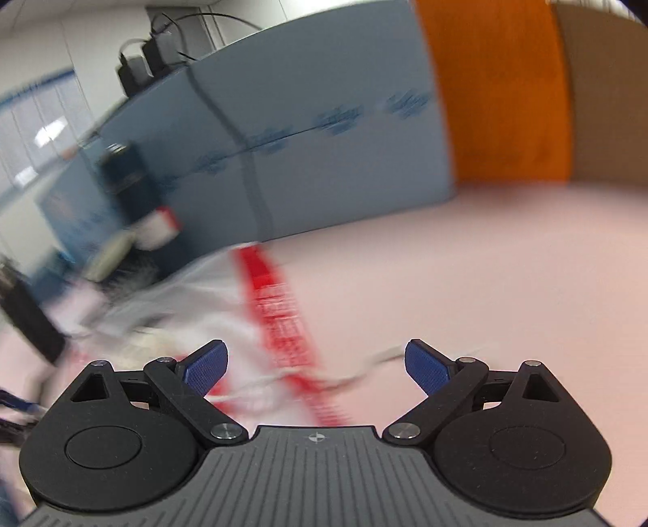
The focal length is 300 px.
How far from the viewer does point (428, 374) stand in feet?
0.347

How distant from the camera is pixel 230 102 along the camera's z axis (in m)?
0.329

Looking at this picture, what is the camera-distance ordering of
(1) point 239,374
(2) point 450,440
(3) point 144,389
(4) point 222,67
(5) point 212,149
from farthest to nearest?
(5) point 212,149 → (4) point 222,67 → (1) point 239,374 → (3) point 144,389 → (2) point 450,440

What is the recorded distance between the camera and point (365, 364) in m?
0.237

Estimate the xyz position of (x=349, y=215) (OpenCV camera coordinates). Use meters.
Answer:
(0.049, -0.077, 0.415)

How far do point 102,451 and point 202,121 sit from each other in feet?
1.306

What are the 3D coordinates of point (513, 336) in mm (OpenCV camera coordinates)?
(163, 54, 204)

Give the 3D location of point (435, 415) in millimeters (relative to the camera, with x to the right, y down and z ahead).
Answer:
(28, 33, 59)

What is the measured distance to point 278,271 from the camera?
0.386m

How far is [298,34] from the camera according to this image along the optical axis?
0.892ft

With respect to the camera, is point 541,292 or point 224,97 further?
point 224,97

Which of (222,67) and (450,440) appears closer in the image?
(450,440)

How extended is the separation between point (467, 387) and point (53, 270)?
36.22 inches

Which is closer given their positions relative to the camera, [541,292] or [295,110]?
[541,292]

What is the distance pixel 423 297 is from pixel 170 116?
38.9 centimetres

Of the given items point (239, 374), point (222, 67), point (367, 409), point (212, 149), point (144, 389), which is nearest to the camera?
point (144, 389)

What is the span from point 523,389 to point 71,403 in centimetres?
11.7

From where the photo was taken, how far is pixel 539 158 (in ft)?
1.072

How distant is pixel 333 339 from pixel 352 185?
21.2cm

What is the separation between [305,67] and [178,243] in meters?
0.292

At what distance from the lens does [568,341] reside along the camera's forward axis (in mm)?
175

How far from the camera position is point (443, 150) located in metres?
0.342

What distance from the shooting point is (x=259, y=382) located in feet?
0.800
